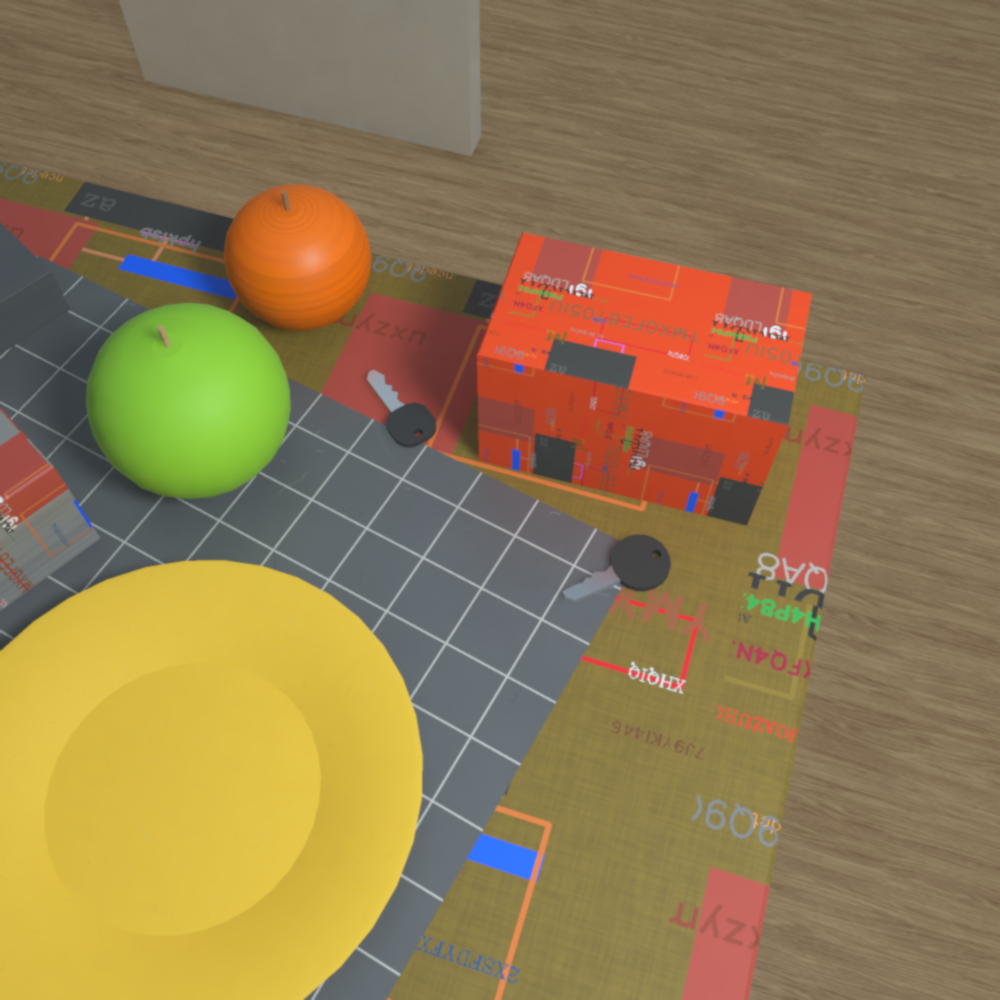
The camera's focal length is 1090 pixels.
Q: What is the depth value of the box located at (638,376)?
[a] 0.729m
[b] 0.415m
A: b
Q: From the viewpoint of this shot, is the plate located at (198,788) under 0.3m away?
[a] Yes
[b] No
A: b
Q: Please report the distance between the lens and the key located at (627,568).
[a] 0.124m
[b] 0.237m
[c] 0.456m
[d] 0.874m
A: c
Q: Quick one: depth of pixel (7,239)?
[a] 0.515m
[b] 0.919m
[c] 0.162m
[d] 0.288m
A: a
